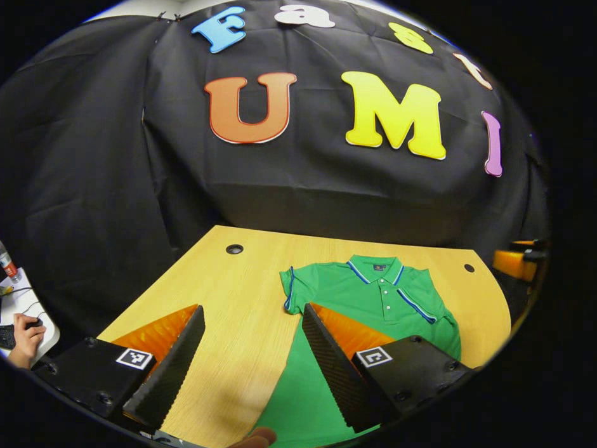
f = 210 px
Can you tell how far pixel (262, 264) is from the camera? Measure in centimetres. No need to be exact. Number only.
Answer: 53
Which of the two, the shirt located at (378, 300) or pixel (114, 299), is further from the camera?
Answer: pixel (114, 299)
Which is closer to the camera if you compare pixel (341, 329) and the table located at (239, 294)?
Answer: pixel (341, 329)
Please tell me the depth of pixel (181, 314) as seen from the camera. Measure in centimetres. No need to be exact. Number only.
Answer: 11
What distance separates pixel (205, 303) from the camera? Measure in centimetres. No need to be exact. Number only.
Answer: 36
What's the distance from my viewpoint to pixel (339, 145)? Measure in centimetres. No need to be exact. Number only.
Answer: 57
Pixel (159, 341) — depth? Measure in centimetres. No need to be exact. Number only.
Answer: 7
